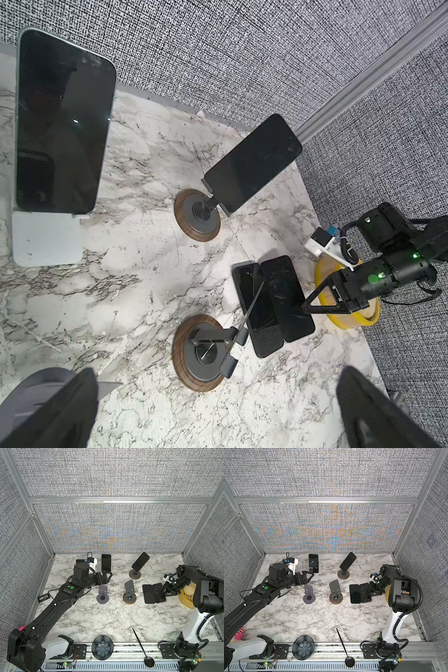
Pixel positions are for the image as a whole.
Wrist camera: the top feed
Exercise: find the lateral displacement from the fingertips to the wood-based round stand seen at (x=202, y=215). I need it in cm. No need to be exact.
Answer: I'd say 2 centimeters left.
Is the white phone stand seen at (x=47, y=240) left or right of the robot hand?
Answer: Left, that's it.
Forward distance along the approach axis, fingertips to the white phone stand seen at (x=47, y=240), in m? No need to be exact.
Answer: About 0.19 meters, forward only.
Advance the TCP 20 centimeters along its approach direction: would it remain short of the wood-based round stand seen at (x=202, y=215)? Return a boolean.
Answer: true
